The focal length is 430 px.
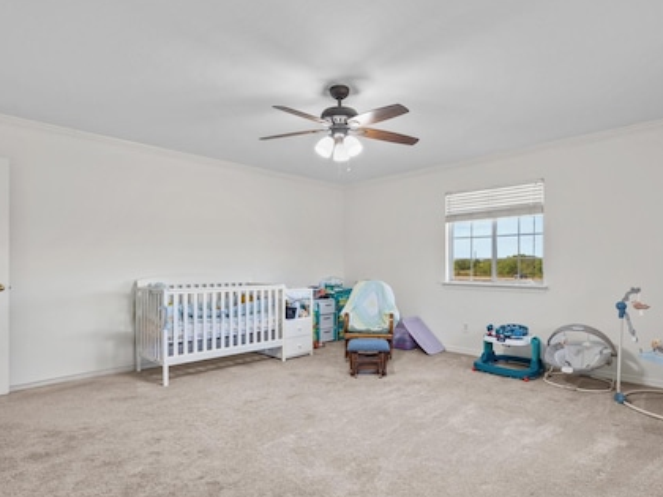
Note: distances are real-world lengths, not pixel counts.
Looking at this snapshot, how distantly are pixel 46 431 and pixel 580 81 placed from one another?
4244mm

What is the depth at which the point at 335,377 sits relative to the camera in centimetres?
406

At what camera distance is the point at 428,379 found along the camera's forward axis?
4.01 meters

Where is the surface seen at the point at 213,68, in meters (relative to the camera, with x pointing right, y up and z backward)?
(-0.75, 1.15, -2.78)

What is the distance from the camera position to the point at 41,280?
3881 millimetres

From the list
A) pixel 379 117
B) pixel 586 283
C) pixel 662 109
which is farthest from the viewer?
pixel 586 283

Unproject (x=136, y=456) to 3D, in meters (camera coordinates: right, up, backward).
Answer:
(-1.11, -1.19, -2.39)

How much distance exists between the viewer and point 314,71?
110 inches

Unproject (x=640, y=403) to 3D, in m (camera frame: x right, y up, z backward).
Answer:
(2.44, -1.22, -3.31)

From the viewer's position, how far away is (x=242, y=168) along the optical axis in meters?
5.40

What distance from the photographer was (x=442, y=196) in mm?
5413

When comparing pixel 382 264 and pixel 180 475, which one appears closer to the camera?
pixel 180 475

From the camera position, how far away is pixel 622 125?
3855mm

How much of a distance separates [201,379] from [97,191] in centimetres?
211

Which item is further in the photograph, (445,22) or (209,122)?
(209,122)

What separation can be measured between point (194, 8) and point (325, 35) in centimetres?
68

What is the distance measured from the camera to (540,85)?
9.92 feet

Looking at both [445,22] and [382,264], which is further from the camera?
[382,264]

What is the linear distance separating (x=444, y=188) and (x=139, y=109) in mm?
3540

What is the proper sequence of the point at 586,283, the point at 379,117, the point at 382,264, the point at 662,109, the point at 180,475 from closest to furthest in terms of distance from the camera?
1. the point at 180,475
2. the point at 379,117
3. the point at 662,109
4. the point at 586,283
5. the point at 382,264

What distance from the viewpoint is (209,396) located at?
11.4 ft

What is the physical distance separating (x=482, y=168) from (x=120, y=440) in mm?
4451

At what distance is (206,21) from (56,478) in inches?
97.3
